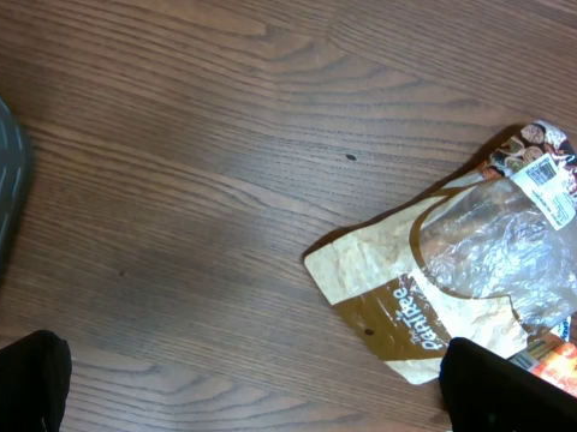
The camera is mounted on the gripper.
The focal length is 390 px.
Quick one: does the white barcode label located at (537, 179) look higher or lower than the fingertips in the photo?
higher
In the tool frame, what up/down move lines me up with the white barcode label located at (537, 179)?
2.8 centimetres down
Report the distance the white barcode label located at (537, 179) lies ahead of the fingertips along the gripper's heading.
19.9 centimetres
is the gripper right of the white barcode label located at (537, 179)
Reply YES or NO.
NO
